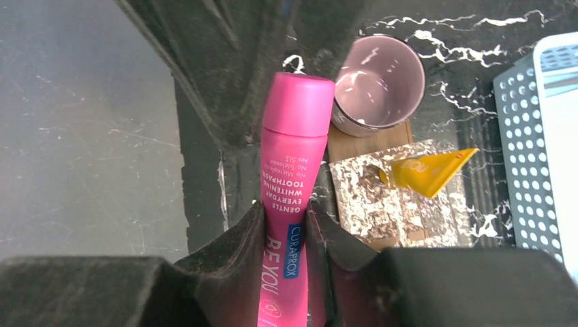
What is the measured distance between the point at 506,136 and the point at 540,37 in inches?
5.56

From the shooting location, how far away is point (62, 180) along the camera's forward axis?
40.8 cm

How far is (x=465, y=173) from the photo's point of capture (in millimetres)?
372

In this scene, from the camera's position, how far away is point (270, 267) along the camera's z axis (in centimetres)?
14.1

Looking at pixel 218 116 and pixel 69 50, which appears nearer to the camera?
pixel 218 116

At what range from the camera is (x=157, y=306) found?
0.036 m

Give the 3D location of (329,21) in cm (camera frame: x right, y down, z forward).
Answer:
(2.1, -7.7, 15.6)

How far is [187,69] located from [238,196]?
1.028 feet

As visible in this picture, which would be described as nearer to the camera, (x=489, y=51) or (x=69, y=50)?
(x=489, y=51)

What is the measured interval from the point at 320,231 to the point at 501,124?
37.2cm

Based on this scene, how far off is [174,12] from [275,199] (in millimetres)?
77

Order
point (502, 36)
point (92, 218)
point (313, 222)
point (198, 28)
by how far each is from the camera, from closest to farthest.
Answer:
point (198, 28)
point (313, 222)
point (502, 36)
point (92, 218)

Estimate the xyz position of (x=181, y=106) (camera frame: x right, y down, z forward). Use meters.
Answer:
(-0.146, -0.081, 0.399)

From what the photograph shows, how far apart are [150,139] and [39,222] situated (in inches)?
7.79

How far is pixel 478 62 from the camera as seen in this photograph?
0.375 metres

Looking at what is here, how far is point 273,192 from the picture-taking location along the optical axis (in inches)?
4.97

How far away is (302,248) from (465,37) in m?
0.384

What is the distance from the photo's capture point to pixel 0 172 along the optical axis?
41.5 centimetres

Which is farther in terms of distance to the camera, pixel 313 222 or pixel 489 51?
pixel 489 51

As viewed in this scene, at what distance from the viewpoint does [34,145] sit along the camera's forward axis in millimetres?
413

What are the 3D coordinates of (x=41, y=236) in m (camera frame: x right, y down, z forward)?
(-0.347, 0.098, 0.408)

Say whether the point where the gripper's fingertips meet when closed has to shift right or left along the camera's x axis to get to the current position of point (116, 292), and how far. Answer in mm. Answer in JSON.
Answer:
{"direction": "left", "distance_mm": 17}

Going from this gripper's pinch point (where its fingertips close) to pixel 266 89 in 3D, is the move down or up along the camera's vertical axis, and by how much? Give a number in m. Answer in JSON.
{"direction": "up", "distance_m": 0.041}

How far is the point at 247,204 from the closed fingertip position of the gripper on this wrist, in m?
0.250

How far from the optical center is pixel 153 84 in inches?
15.85

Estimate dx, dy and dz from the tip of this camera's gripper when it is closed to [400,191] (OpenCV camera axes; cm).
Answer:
(10.7, 0.5, 12.9)

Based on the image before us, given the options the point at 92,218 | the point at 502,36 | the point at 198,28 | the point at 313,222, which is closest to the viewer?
the point at 198,28
